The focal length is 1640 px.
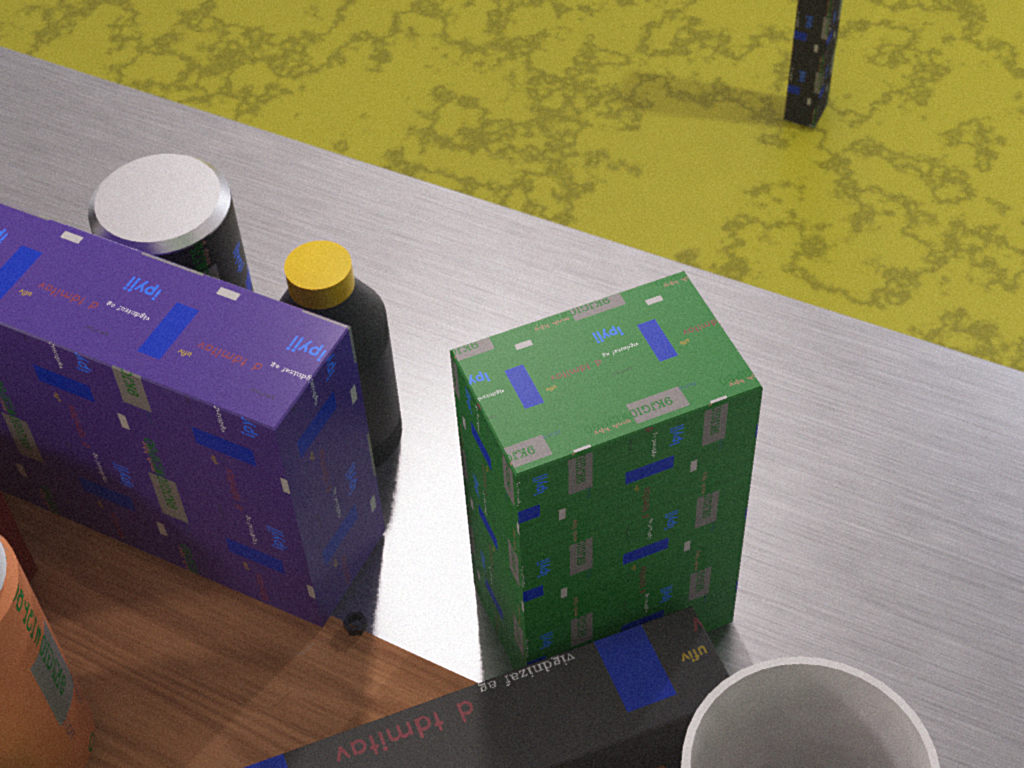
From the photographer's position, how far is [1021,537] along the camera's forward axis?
765 mm

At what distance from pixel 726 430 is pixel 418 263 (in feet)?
1.019

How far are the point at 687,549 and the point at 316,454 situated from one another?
0.158m

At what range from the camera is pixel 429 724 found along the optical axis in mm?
671

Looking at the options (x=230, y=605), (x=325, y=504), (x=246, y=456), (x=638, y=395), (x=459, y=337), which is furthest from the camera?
(x=459, y=337)

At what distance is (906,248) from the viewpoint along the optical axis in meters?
2.127

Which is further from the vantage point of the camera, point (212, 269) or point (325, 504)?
point (212, 269)

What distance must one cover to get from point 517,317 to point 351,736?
273mm

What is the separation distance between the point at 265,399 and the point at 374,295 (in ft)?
0.418

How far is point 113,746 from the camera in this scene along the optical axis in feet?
2.335

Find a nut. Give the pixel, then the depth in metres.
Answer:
(355, 617), 0.745 metres

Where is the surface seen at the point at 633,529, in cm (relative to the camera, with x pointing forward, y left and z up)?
(64.8, -4.8, -5.8)

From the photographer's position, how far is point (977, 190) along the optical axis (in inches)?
86.19

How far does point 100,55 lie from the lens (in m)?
2.437

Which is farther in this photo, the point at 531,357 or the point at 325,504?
the point at 325,504

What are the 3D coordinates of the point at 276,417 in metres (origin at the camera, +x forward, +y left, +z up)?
(0.635, 0.091, -0.013)

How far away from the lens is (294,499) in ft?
2.197

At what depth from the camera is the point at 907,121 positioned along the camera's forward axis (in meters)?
2.280
